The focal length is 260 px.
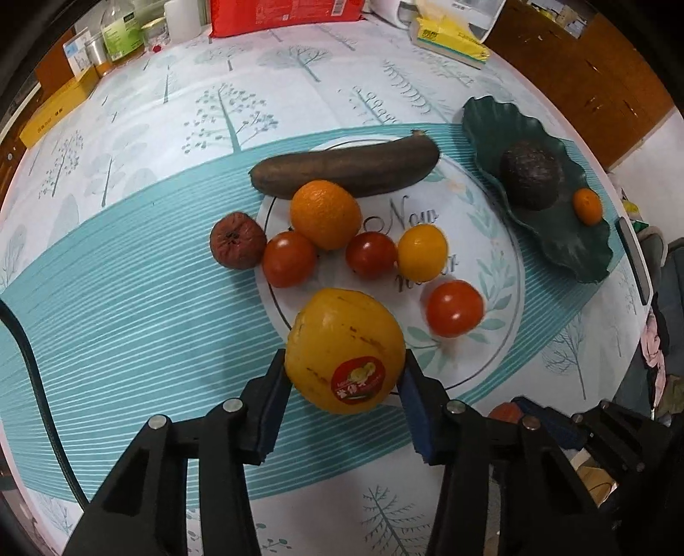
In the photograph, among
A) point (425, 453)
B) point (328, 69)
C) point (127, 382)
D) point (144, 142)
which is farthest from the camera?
point (328, 69)

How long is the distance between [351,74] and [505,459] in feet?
1.124

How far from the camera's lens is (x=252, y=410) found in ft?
0.252

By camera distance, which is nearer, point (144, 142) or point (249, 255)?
point (249, 255)

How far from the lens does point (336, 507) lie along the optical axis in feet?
0.378

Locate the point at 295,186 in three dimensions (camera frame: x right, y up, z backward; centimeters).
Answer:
(-2.6, 6.0, -14.4)

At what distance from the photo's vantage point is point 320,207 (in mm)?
126

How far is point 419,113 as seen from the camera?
0.702ft

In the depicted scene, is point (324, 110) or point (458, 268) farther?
point (324, 110)

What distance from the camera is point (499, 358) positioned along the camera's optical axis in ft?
0.505

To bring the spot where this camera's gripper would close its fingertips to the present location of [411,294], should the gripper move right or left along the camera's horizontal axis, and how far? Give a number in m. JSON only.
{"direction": "right", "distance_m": 0.044}

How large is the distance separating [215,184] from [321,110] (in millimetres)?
117

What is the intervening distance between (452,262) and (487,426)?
0.125 m

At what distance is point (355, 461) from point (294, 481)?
0.121ft

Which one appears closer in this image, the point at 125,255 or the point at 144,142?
the point at 125,255

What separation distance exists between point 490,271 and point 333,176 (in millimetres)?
130

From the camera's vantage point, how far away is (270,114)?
0.187m

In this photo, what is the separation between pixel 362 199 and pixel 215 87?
216 mm

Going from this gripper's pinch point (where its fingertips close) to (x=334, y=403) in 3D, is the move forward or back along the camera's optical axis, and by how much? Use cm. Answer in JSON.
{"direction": "back", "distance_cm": 4.1}

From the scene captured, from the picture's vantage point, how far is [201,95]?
189mm

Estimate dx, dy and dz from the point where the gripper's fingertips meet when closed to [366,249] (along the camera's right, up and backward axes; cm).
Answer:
(1.4, 5.6, -0.7)

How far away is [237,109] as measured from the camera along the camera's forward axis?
0.609 ft

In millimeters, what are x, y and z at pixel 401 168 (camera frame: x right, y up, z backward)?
(39, 77, -152)

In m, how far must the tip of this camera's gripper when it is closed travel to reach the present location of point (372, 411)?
0.038

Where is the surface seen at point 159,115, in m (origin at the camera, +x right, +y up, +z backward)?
(-0.186, 0.180, -0.177)

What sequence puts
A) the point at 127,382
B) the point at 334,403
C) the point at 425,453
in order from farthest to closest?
the point at 127,382, the point at 334,403, the point at 425,453

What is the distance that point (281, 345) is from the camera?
0.455 feet
